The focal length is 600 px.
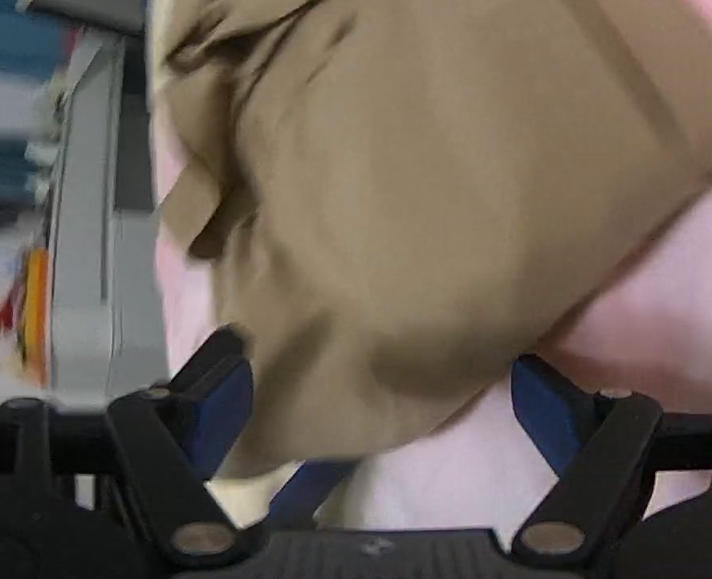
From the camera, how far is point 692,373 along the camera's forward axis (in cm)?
11.7

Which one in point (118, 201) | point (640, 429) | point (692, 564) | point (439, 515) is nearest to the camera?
point (692, 564)

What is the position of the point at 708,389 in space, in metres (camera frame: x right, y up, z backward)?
(0.076, -0.024, -0.113)

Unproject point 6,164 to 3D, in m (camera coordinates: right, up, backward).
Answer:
(-1.158, 0.383, -1.701)

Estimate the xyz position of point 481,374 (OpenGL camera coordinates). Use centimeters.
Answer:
(3.5, -2.4, -16.5)

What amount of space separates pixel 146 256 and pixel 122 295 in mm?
132

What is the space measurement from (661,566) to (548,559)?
0.012 m

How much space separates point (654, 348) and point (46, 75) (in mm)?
2333

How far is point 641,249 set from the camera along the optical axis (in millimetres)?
130

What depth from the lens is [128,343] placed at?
1.297m

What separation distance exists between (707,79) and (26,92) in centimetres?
233.5

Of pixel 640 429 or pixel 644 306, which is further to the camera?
pixel 644 306

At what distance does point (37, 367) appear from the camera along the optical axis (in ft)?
4.254

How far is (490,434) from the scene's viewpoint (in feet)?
0.573

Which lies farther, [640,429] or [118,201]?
[118,201]

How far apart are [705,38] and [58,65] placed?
2288 mm

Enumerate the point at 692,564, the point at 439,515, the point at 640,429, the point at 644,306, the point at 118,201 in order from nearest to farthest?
the point at 692,564 → the point at 640,429 → the point at 644,306 → the point at 439,515 → the point at 118,201

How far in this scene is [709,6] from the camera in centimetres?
10.9

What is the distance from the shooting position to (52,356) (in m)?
1.235

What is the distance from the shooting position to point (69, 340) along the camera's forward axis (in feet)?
4.093

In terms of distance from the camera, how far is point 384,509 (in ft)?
0.731

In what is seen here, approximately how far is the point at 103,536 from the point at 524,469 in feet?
0.431

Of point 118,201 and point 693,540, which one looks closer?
point 693,540
